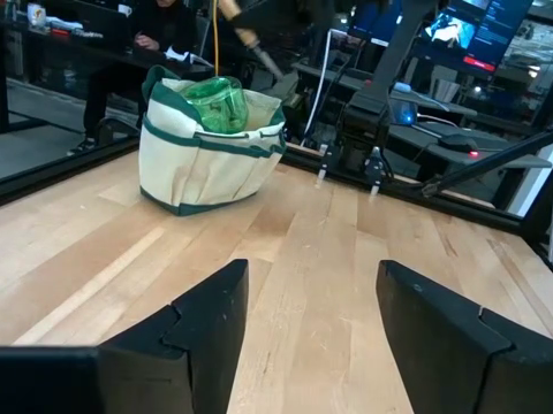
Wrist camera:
(1) i need the depth for the spot at (342, 261)
Reply in plain English.
Solution: From the lens, the spot at (342, 261) is about 46.5 centimetres away.
(2) whether the spot at (47, 191) is farther from the viewer than the spot at (165, 36)
Solution: No
(3) Estimate the distance between the camera and the spot at (273, 245). Reply in plain English.
Solution: From the lens, the spot at (273, 245) is about 46.1 centimetres away.
(4) For this image, determine the depth of the spot at (341, 86). Reply in plain English.
Solution: The photo places the spot at (341, 86) at a depth of 130.8 centimetres.
